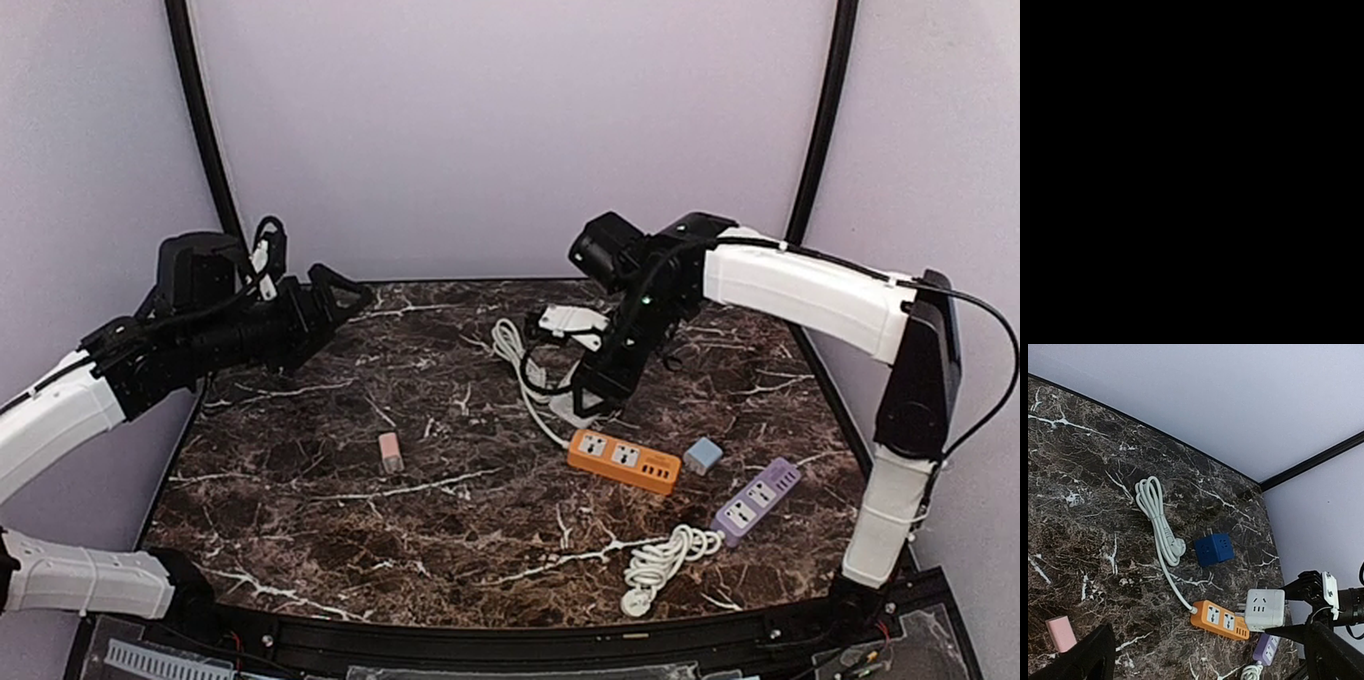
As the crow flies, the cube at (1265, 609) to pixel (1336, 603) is 10 cm.
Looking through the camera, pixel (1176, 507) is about 53 cm away.
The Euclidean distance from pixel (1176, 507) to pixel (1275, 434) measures 42 cm.
